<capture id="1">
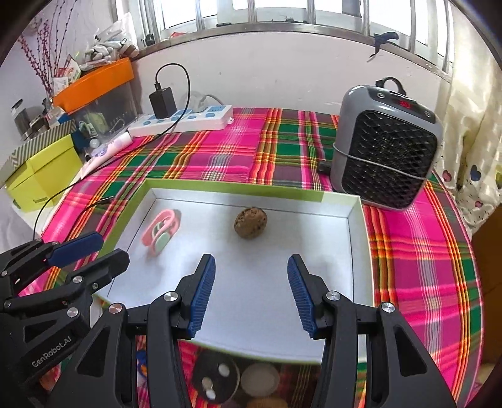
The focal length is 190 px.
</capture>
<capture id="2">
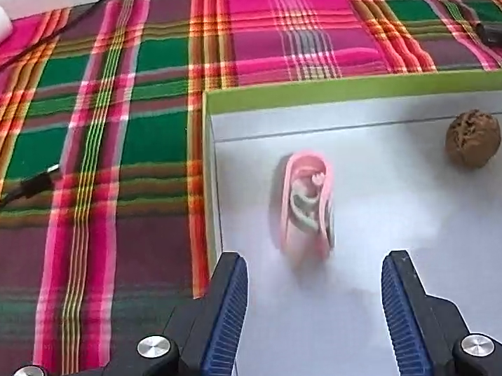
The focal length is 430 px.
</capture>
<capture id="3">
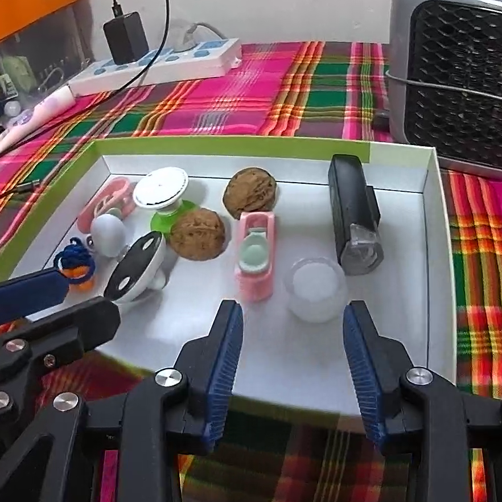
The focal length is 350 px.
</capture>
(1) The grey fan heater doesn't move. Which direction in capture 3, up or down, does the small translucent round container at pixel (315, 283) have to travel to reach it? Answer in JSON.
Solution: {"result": "up"}
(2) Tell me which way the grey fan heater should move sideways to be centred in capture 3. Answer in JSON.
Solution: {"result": "left"}
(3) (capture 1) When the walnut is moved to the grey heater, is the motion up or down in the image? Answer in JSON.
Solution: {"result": "up"}
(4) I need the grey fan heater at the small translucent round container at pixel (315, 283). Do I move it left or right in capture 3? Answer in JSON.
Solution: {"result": "left"}
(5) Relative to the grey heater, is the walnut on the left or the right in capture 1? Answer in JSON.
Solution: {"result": "left"}
